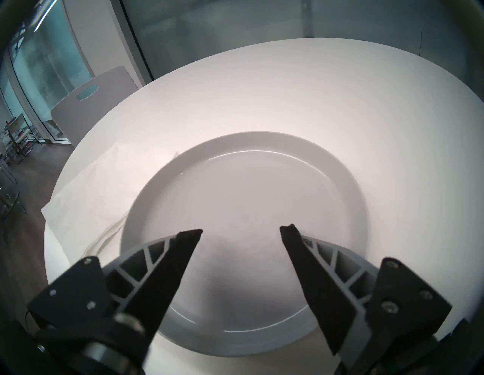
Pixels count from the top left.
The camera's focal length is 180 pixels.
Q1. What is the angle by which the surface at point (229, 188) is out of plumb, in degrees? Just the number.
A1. 89

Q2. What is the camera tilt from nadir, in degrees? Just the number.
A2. 42

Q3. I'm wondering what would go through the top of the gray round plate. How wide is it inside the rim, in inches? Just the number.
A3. 7.2

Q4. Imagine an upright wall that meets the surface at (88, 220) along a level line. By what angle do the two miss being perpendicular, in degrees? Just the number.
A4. 1

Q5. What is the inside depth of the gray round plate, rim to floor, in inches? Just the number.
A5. 0.6

